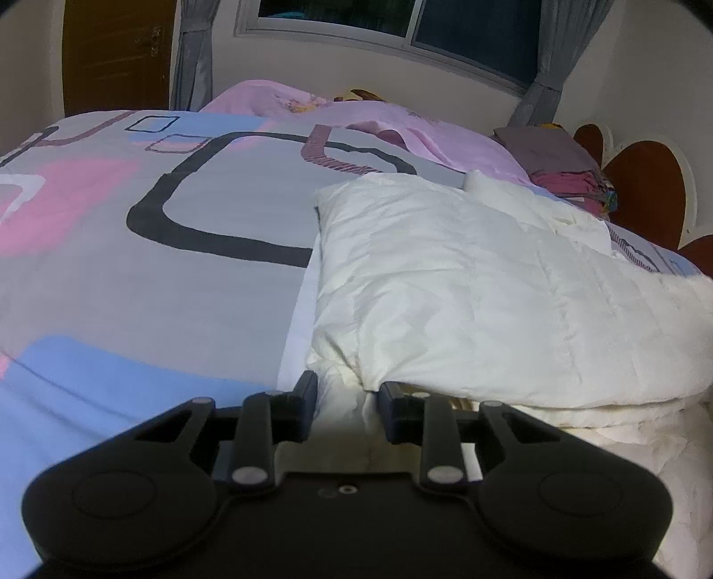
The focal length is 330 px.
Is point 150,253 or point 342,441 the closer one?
point 342,441

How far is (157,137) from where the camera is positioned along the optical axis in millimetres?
326

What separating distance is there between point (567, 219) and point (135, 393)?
0.45 m

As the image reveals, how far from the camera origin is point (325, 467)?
0.396ft

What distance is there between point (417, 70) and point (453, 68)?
20.7cm

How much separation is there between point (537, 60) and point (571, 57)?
8.77 inches

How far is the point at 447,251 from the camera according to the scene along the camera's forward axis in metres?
0.19

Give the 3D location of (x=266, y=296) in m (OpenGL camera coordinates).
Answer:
(-0.050, 0.002, -0.195)

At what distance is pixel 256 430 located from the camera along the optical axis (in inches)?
3.10

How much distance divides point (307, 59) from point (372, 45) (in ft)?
1.11

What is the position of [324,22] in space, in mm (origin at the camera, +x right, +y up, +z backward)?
(-124, 1387, -1222)

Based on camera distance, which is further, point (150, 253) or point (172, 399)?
point (150, 253)

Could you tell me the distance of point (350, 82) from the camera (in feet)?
4.69

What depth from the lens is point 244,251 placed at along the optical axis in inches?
8.65

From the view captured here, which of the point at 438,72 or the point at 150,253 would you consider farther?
the point at 438,72

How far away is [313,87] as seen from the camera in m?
1.43

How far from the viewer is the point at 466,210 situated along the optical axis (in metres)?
0.23

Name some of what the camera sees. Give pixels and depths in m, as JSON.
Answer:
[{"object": "bed", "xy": [178, 267], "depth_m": 0.195}]
